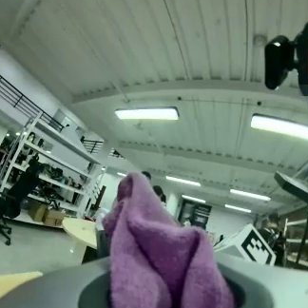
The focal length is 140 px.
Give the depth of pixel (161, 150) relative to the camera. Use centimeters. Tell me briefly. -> Along the camera's viewing axis, pixel (161, 150) is 343.8 centimeters out.
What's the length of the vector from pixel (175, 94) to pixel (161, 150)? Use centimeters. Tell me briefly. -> Pixel (161, 150) lies at a distance from pixel (175, 94) of about 177.1 centimeters.
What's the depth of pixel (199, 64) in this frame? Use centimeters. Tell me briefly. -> From the viewpoint of this photo, pixel (199, 64) is 144.1 centimeters away.
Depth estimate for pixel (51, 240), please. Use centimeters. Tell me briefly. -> The depth of pixel (51, 240) is 182.1 centimeters.
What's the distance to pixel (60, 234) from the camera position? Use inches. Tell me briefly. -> The depth of pixel (60, 234) is 86.7 inches.
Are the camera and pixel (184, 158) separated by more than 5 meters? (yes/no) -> no
